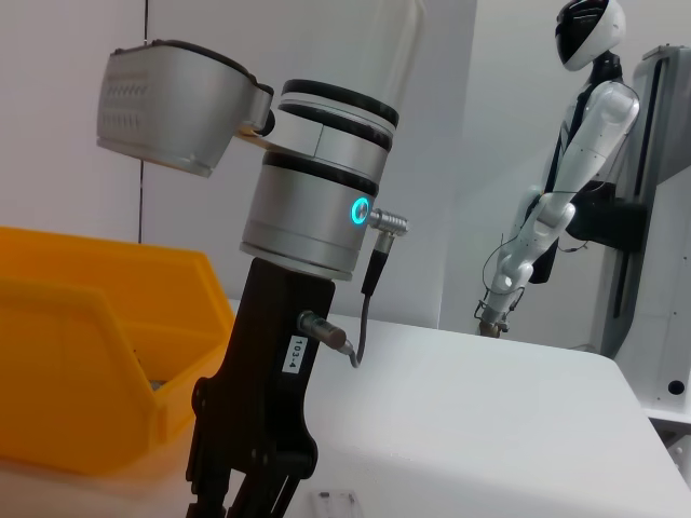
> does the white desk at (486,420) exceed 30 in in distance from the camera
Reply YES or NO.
NO.
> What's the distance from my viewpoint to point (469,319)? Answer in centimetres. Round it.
245 cm.
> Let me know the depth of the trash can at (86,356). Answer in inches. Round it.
14 in.
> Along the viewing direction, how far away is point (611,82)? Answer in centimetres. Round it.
179 cm.
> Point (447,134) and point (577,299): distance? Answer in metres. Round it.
1.80 m.
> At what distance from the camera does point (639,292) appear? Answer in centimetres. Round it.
186 cm.
